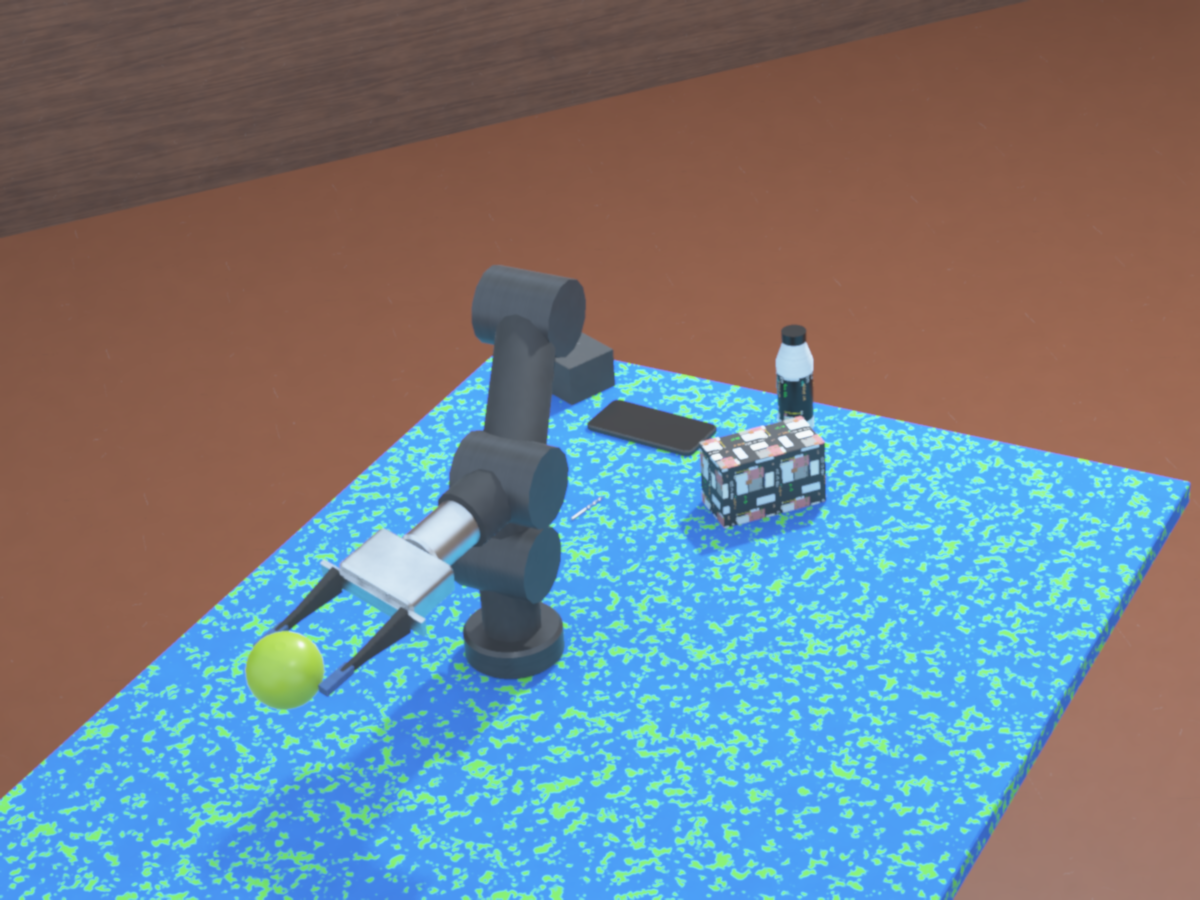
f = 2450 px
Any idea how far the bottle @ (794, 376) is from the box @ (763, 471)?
~19 cm

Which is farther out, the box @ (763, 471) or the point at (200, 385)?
The point at (200, 385)

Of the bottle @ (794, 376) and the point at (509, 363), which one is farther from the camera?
The bottle @ (794, 376)

